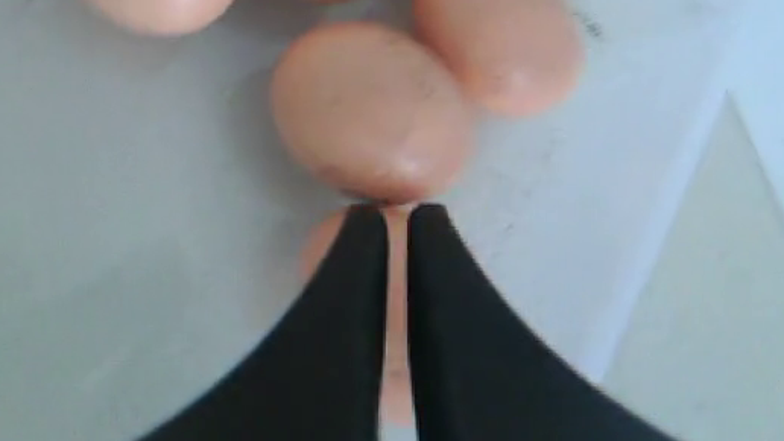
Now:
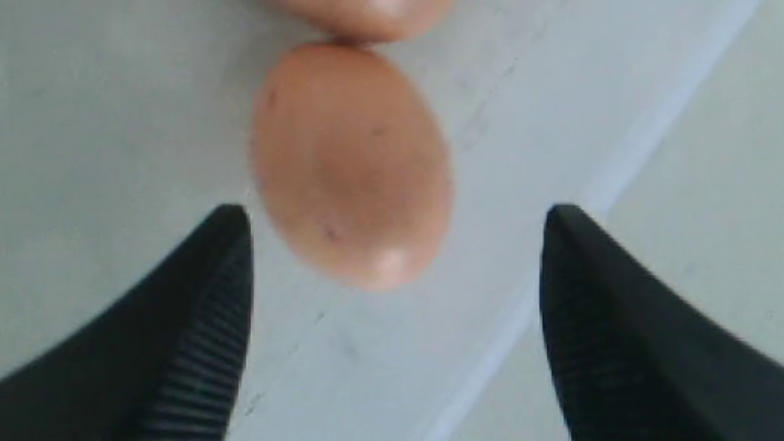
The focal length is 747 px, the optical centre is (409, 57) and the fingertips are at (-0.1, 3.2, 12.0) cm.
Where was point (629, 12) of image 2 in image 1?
[603, 167]
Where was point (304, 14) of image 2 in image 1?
[359, 187]
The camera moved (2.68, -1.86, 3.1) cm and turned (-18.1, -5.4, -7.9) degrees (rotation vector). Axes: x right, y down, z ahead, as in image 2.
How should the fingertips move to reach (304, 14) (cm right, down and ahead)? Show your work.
Same point in image 1: (359, 187)
Lens distortion: small
With the camera's turn undone = (359, 187) rotated by (18.1, 5.4, 7.9) degrees = (429, -54)
Disparity in x = 429 - 304 = 125 px
Pixels from centre = 429 - 409 = 20 px
Depth = (focal length * move right - pixels from centre * move ahead) / disparity = (747 * 2.68 - 20 * 3.1) / 125 = (2001.96 - 62) / 125 = 1939.96 / 125 = 15.5 cm
Right of the camera = (x - centre x) * depth / focal length = (304 - 409) * 15.5 / 747 = -2.2 cm
Down from the camera = (y - centre y) * depth / focal length = (14 - 57) * 15.5 / 747 = -0.9 cm
From the fingertips = (right, down, depth) - fingertips = (-2.2, -0.9, 15.5) - (-0.1, 3.2, 12.0) = (-2.1, -4.1, 3.5) cm
Between the fingers? no
